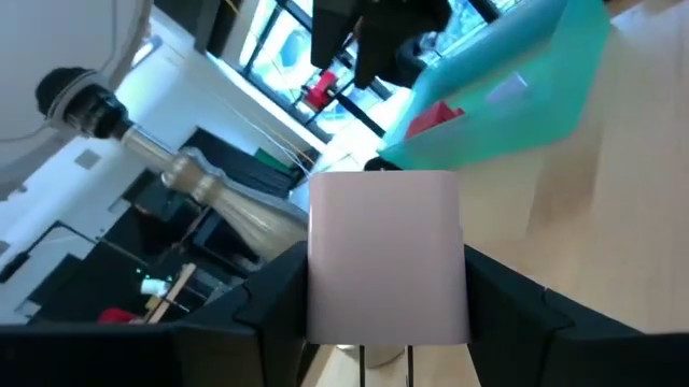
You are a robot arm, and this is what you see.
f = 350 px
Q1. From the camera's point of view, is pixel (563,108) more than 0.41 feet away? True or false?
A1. true

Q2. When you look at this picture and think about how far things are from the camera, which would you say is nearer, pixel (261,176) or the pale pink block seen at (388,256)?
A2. the pale pink block seen at (388,256)

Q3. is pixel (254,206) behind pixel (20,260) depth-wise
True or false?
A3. false

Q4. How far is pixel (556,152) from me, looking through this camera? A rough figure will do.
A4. roughly 1 foot

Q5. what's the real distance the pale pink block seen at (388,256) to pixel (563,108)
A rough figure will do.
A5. roughly 1 foot

